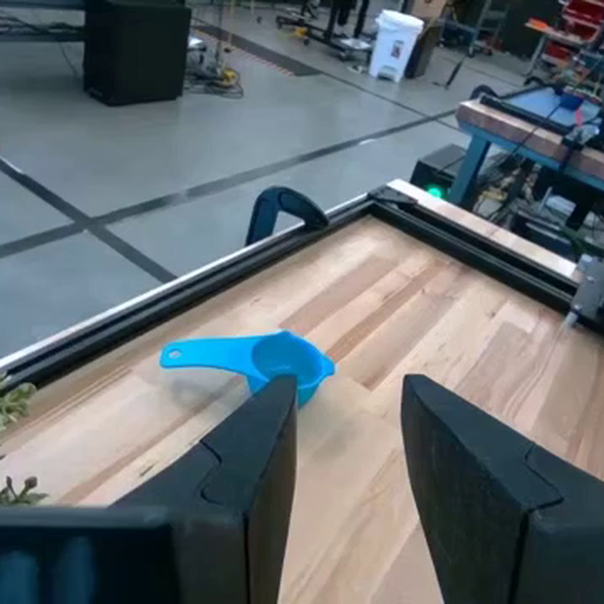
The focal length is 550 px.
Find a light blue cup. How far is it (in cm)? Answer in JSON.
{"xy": [272, 354], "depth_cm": 46.3}
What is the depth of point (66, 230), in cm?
210.2
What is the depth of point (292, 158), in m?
3.25
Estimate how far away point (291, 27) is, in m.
6.03
